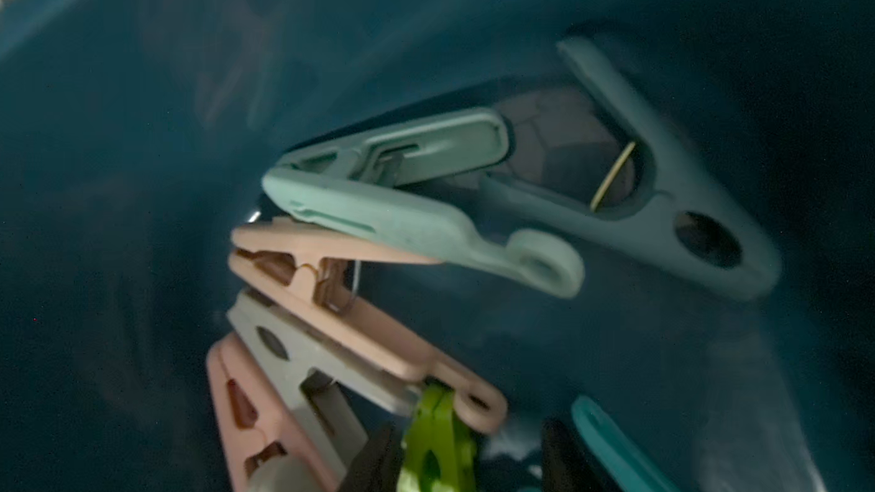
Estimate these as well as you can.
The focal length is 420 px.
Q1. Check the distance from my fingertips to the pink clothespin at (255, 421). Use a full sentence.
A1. The separation between the fingertips and the pink clothespin at (255, 421) measures 0.055 m.

